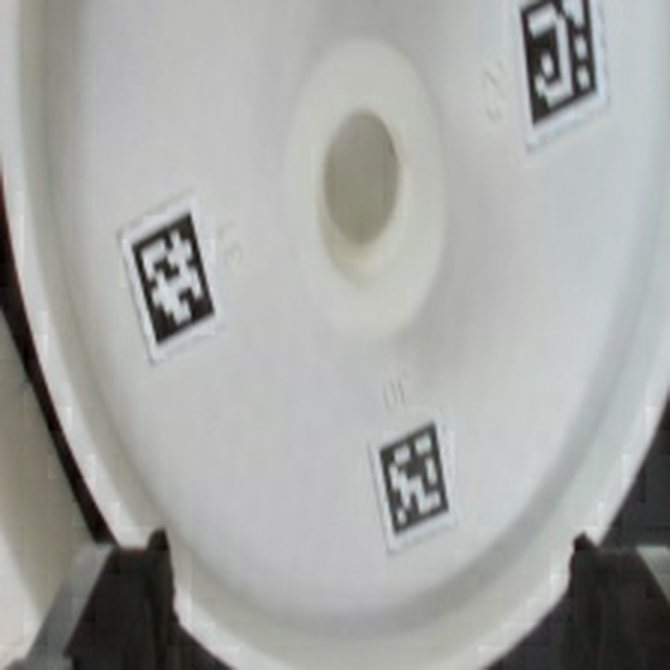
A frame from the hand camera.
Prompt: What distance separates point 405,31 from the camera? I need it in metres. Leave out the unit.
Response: 0.143

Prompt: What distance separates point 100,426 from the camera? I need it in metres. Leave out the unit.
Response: 0.157

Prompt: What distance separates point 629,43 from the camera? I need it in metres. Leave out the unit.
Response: 0.146

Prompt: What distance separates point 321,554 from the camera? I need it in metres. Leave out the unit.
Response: 0.172

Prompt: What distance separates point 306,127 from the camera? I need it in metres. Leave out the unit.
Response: 0.146

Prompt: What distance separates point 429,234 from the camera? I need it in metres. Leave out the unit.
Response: 0.152

